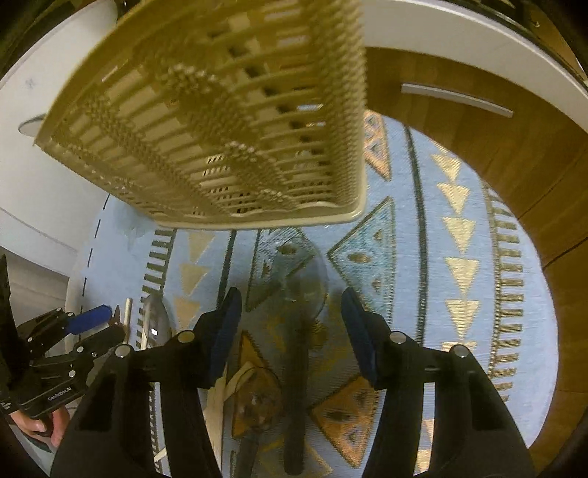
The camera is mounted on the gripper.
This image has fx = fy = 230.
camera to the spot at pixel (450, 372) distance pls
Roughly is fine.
approximately 6 centimeters

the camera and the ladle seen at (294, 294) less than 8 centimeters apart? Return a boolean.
false

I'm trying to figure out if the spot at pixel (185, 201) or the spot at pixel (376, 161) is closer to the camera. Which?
the spot at pixel (185, 201)

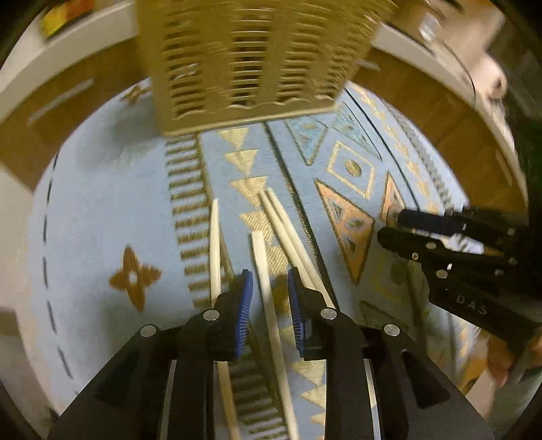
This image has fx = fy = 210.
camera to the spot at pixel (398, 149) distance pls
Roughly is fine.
approximately 20 centimeters

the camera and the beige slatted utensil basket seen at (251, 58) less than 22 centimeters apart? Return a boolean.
true

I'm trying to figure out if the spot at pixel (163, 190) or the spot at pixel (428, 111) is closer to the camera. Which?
the spot at pixel (163, 190)

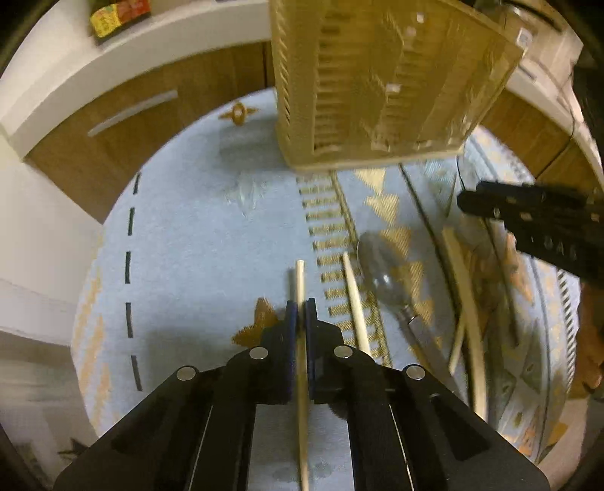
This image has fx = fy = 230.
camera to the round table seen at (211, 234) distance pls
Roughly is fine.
approximately 15 centimeters

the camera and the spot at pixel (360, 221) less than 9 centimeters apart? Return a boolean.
false

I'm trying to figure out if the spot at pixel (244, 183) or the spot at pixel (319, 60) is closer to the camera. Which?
the spot at pixel (319, 60)

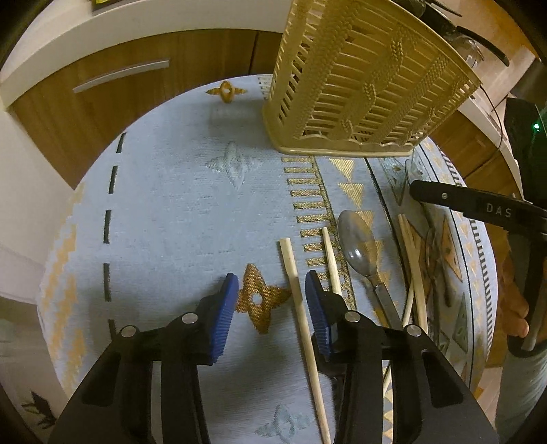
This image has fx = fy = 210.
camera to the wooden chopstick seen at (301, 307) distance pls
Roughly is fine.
approximately 13 centimeters

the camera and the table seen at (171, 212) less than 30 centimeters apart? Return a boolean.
true

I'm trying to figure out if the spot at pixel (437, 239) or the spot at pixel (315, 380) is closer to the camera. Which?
the spot at pixel (315, 380)

